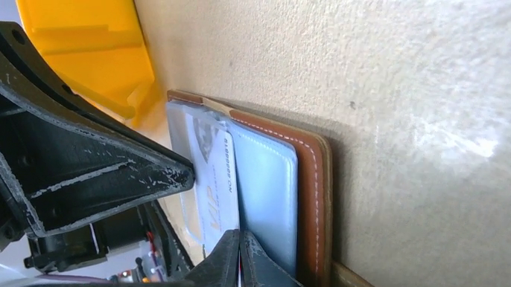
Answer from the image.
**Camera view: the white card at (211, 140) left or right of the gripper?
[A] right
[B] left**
B

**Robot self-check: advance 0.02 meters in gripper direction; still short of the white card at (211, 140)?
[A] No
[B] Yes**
B

